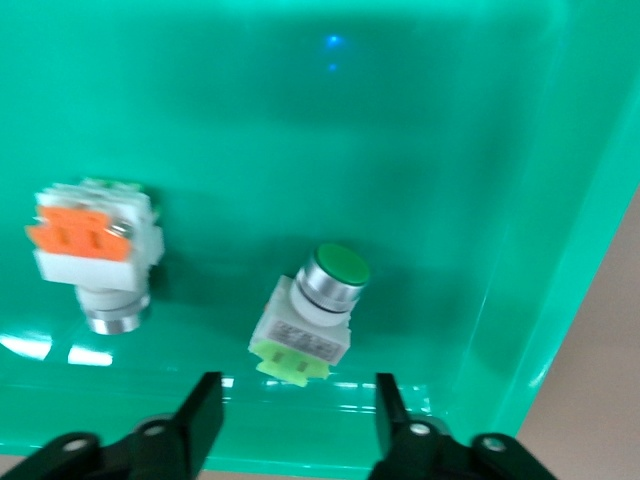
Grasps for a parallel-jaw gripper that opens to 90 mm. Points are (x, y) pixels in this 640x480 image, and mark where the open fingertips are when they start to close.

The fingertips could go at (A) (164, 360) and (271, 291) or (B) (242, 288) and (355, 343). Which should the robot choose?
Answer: B

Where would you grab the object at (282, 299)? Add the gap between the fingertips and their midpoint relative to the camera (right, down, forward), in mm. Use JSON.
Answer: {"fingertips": [[255, 272], [367, 324]], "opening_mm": 59, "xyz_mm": [-4, 26, 179]}

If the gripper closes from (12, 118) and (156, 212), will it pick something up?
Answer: No

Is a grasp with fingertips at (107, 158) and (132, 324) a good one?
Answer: Yes

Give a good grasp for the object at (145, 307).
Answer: [[25, 222], [199, 282]]

